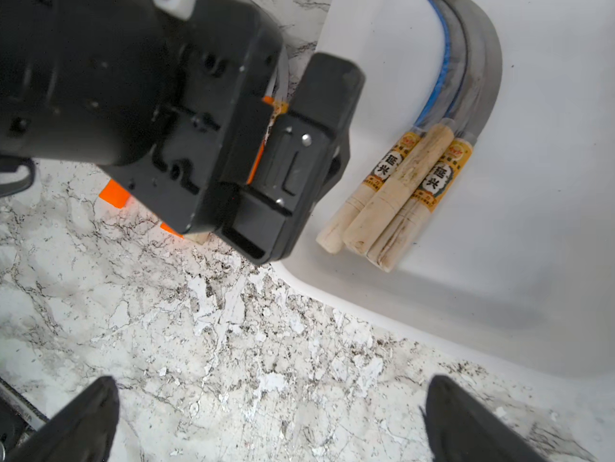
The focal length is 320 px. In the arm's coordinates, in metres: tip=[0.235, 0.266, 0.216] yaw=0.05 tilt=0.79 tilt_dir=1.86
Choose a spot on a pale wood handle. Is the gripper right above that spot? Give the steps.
Pale wood handle: at (373, 218)
Where the gripper would land: (317, 346)
Error right in the picture ≈ 0.054 m
Error up in the picture ≈ 0.096 m
Picture right, in the arm's axes = (cos(yaw), sin(yaw)) = (cos(0.05), sin(0.05)) = (0.999, 0.050)
Picture up, in the arm's axes = (-sin(yaw), cos(yaw)) = (-0.050, 0.999)
Move = error right * picture right + error up * picture up = 0.054 * (0.999, 0.050) + 0.096 * (-0.050, 0.999) = (0.049, 0.099) m
New position = tip + move = (0.235, 0.266) + (0.049, 0.099) = (0.284, 0.365) m
Distance to move = sqrt(0.049^2 + 0.099^2) = 0.110 m
Lined up (within 0.02 m)? 0.110 >= 0.02, so no
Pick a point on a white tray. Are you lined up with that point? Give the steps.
White tray: at (529, 284)
Where the gripper would land: (317, 346)
Error right in the picture ≈ 0.173 m
Error up in the picture ≈ 0.048 m
Picture right, in the arm's axes = (cos(yaw), sin(yaw)) = (cos(0.05), sin(0.05)) = (0.999, 0.050)
Picture up, in the arm's axes = (-sin(yaw), cos(yaw)) = (-0.050, 0.999)
Move = error right * picture right + error up * picture up = 0.173 * (0.999, 0.050) + 0.048 * (-0.050, 0.999) = (0.170, 0.057) m
New position = tip + move = (0.235, 0.266) + (0.170, 0.057) = (0.405, 0.323) m
Distance to move = sqrt(0.170^2 + 0.057^2) = 0.179 m
Lined up (within 0.02 m)? 0.179 >= 0.02, so no
